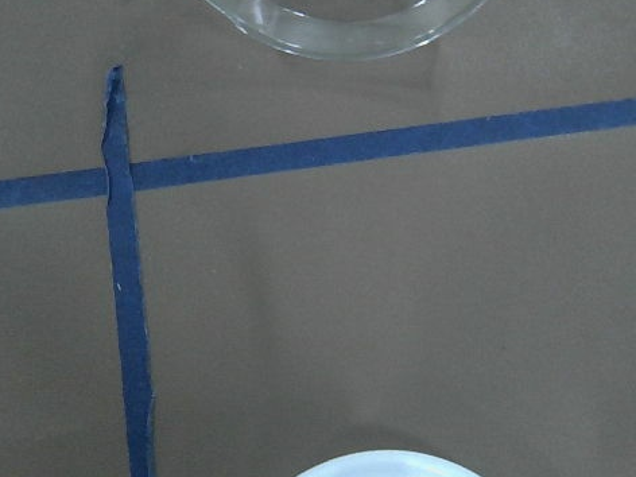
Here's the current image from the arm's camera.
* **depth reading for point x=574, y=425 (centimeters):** 19.9
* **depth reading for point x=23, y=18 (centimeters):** 22.4
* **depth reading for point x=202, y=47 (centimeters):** 22.2
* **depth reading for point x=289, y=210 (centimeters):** 21.2
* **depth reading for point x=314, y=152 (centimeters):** 21.5
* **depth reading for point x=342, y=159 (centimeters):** 21.5
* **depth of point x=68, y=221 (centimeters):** 21.1
